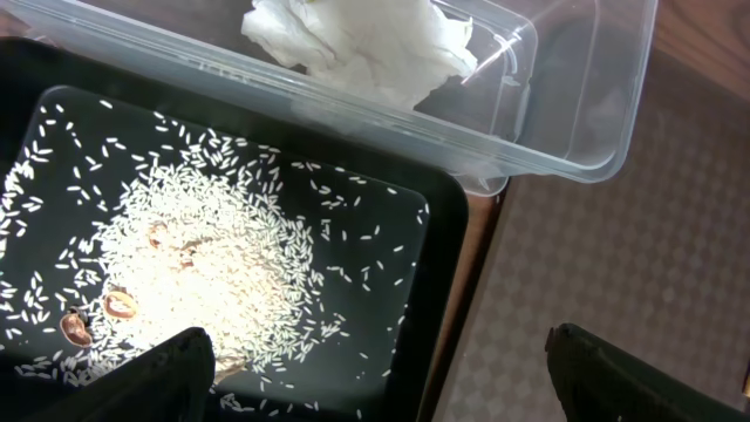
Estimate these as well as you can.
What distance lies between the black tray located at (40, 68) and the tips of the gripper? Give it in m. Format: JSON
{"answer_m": 0.240}
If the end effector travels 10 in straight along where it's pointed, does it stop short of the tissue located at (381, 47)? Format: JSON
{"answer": false}
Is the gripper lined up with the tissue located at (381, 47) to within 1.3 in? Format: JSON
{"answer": false}
